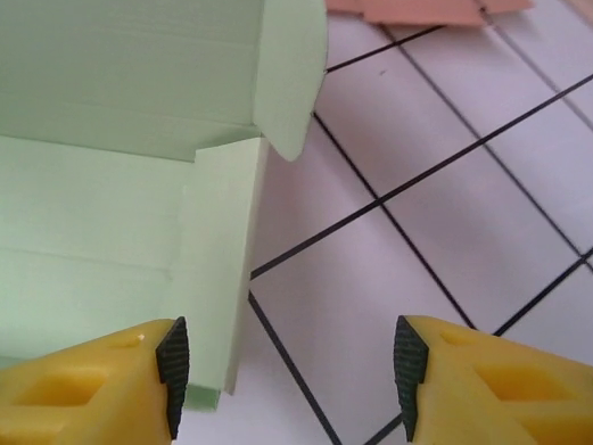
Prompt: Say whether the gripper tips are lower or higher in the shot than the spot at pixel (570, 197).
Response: lower

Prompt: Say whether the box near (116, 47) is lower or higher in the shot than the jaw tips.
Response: higher

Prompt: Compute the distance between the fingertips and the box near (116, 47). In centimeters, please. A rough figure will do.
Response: approximately 12 cm

